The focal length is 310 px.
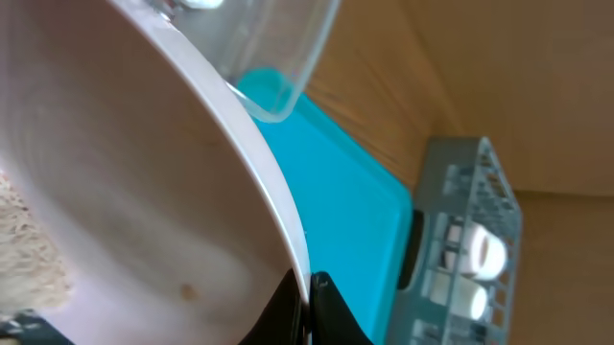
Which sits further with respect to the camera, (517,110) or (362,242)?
(517,110)

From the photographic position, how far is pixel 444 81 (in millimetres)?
694

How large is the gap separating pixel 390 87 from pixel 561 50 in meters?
0.304

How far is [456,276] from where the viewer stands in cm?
50.9

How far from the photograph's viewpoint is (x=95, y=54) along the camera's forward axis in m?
0.088

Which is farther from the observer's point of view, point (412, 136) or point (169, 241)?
point (412, 136)

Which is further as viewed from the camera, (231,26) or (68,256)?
(231,26)

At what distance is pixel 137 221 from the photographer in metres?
0.110

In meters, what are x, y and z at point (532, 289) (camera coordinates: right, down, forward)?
(0.692, 0.358, 0.947)

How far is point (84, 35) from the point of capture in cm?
8.6

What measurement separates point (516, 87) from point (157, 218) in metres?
0.748

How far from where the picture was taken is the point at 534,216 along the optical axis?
40.50 inches

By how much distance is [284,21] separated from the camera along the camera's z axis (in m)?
0.347

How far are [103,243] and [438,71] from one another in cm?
70.5

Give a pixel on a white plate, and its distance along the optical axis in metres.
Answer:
[144, 192], 0.106 metres

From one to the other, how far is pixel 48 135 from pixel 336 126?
1.054 ft

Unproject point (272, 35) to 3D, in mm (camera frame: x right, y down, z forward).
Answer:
(-38, -149, 335)

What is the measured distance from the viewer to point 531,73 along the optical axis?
0.595 m
